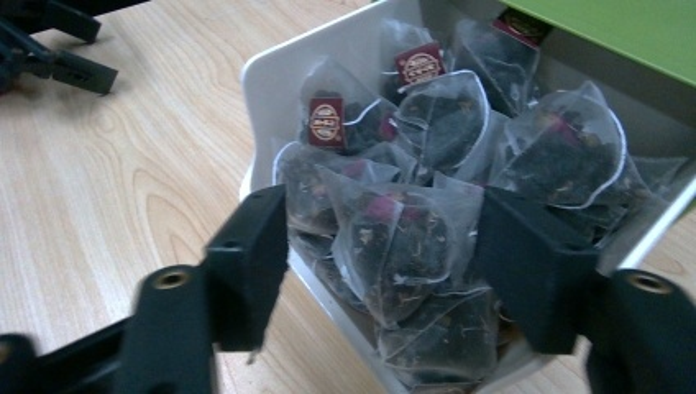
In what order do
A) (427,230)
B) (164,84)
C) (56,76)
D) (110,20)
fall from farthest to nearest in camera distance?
(110,20)
(164,84)
(56,76)
(427,230)

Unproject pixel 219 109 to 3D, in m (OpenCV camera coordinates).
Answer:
(-0.106, -0.072, 0.294)

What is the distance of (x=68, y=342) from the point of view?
0.182 meters

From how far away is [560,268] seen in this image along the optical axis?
0.067 meters

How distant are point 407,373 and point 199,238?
161 millimetres

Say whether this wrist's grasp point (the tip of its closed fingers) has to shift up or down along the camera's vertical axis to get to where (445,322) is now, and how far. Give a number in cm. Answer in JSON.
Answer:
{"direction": "down", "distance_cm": 2.9}

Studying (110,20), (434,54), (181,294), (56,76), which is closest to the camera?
(181,294)

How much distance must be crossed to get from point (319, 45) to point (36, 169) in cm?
23.7

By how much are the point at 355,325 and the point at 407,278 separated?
40mm

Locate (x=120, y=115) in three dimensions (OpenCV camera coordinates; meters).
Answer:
(-0.185, -0.066, 0.289)

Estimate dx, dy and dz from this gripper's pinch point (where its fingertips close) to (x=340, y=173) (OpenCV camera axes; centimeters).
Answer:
(-1.1, -1.5, 2.1)

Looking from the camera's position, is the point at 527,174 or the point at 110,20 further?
the point at 110,20

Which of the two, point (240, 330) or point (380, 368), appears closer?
point (240, 330)

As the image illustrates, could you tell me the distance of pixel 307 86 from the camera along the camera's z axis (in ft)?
0.511

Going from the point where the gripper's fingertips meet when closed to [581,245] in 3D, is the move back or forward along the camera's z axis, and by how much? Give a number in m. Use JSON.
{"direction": "back", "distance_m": 0.044}

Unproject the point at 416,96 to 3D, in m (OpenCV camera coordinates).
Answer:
(0.027, -0.040, 0.142)

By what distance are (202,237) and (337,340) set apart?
0.341 feet

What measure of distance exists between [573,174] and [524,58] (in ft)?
0.167

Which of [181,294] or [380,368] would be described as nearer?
[181,294]

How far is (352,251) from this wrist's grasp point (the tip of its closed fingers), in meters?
0.013

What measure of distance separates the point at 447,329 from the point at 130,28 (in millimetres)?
431

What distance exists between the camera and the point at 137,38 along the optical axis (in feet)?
1.184

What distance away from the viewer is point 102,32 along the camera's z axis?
14.49 inches

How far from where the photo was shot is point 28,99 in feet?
0.988

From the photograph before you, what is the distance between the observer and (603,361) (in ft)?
0.204

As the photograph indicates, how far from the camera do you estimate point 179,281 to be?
6.5 centimetres

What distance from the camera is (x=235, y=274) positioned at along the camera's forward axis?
0.226 ft
